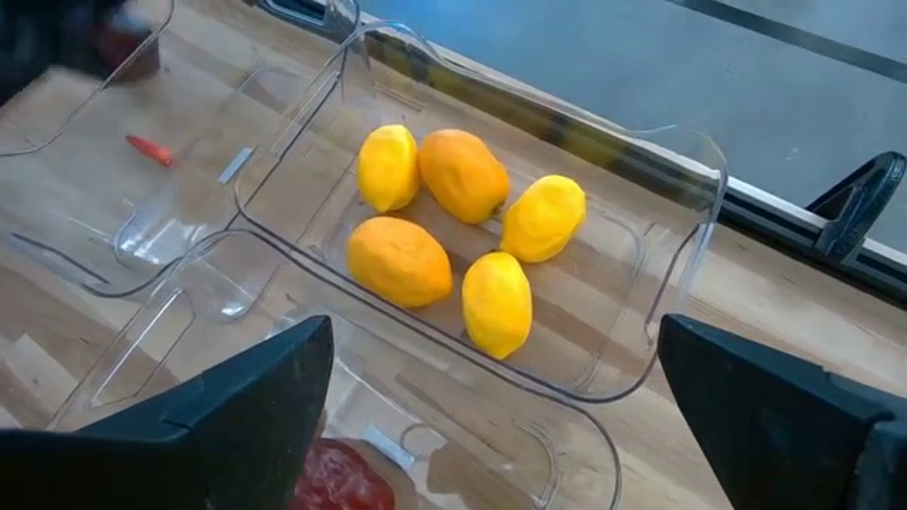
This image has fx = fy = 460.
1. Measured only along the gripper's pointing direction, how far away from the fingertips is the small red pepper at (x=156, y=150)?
32.8 cm or so.
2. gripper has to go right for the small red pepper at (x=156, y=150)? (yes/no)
no
